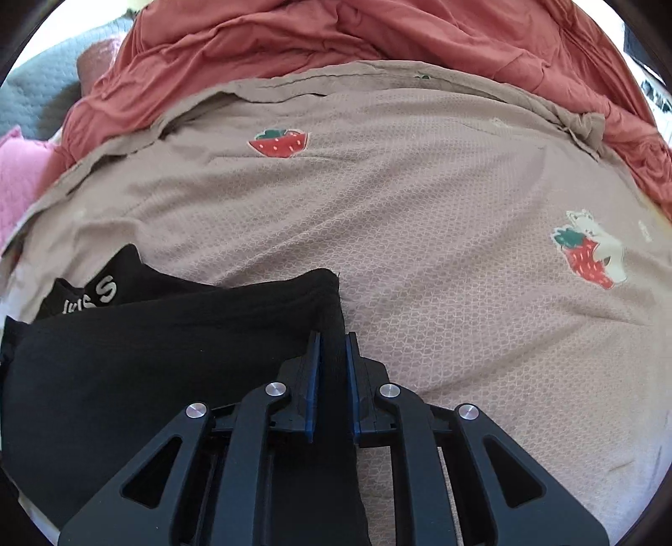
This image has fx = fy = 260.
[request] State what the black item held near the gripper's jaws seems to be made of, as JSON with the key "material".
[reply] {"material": "fabric"}
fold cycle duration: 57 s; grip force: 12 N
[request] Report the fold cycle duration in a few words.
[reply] 57 s
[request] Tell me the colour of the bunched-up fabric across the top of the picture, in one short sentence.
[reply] The bunched-up fabric is a coral red.
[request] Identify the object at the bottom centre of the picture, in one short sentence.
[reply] It is a two-jawed gripper.
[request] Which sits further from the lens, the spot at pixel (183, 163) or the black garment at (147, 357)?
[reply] Between the black garment at (147, 357) and the spot at pixel (183, 163), the one lying at greater depth is the spot at pixel (183, 163).
